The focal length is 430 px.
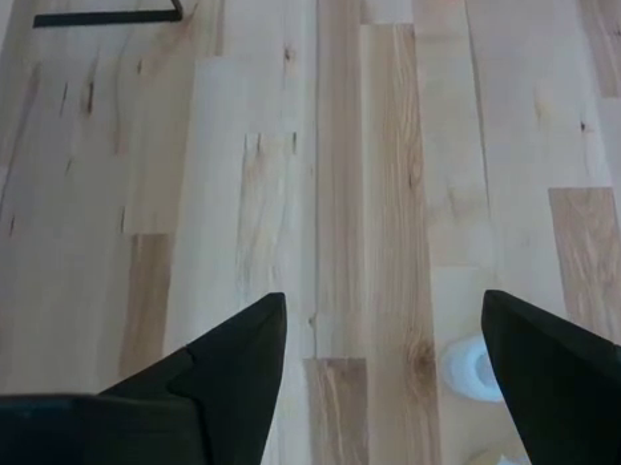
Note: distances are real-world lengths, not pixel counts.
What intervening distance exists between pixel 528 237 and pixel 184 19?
1.065 feet

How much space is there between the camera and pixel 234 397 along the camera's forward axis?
71mm

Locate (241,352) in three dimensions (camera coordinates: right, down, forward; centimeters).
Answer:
(-1.2, 2.0, 7.4)

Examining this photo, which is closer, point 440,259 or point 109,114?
point 440,259

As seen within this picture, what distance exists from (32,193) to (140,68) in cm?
12.6

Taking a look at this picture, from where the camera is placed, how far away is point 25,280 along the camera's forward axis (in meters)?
0.31

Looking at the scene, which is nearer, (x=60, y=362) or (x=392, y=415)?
(x=392, y=415)

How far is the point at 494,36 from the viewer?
0.34 m

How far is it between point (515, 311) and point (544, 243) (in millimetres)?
230

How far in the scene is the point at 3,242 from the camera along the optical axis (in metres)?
0.32

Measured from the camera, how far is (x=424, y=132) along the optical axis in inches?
12.52

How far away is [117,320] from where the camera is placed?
11.64 inches

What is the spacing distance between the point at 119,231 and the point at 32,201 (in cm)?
7.2

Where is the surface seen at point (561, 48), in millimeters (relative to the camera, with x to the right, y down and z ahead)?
(202, -148, 330)

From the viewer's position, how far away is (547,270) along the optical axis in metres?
0.28

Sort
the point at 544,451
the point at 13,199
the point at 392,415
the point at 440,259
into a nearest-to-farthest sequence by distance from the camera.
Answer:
the point at 544,451 → the point at 392,415 → the point at 440,259 → the point at 13,199

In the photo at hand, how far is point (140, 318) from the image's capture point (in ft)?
0.97

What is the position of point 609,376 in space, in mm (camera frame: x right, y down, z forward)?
(44, 21, 59)

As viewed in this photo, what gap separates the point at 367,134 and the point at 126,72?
201 millimetres

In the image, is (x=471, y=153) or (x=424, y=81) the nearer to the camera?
(x=471, y=153)

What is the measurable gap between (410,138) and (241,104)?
133 millimetres

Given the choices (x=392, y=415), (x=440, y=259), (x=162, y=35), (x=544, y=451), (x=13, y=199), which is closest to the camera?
(x=544, y=451)

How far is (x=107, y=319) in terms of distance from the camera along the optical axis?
0.30 m
